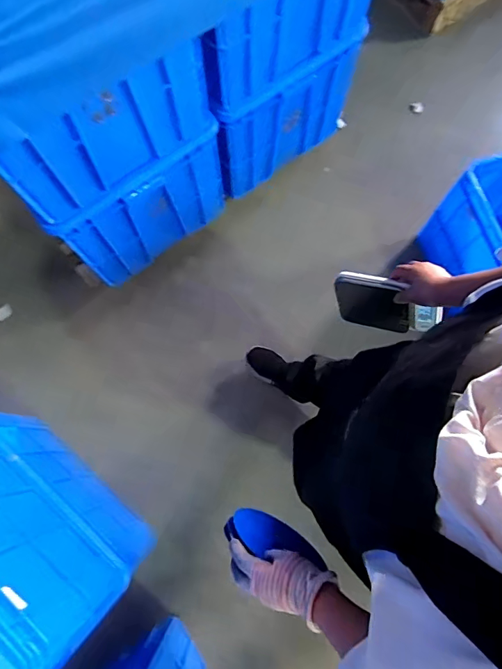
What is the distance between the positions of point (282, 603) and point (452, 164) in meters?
1.625

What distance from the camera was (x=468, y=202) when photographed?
45.39 inches

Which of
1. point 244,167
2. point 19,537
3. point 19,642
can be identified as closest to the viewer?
point 19,642

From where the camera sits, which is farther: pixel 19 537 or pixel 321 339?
pixel 321 339

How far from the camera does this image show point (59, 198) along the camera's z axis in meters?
0.918

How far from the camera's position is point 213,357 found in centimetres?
142.9

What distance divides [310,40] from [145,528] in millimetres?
1386

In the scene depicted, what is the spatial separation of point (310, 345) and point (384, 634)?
3.915ft

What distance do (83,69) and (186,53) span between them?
0.227 metres

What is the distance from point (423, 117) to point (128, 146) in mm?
1260

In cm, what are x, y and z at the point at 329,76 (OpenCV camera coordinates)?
(21.9, -72.5, 117.8)

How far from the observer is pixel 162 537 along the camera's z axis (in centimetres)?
128.9

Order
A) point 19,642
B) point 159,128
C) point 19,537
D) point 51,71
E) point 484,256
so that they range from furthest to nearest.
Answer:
point 484,256
point 159,128
point 19,537
point 51,71
point 19,642

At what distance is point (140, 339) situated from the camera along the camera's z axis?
4.624 ft

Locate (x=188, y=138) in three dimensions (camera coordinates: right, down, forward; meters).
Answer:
(-0.153, -0.477, 1.019)

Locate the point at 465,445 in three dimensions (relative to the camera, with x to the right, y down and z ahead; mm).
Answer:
(113, 58, 221)

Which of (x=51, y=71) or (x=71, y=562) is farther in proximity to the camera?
(x=71, y=562)

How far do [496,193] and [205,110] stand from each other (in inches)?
36.50

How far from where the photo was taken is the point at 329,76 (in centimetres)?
118.0

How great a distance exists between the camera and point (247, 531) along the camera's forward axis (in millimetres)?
654

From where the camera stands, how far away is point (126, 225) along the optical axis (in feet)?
3.748

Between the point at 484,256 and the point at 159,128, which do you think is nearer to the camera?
the point at 159,128

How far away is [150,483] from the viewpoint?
135.3 centimetres
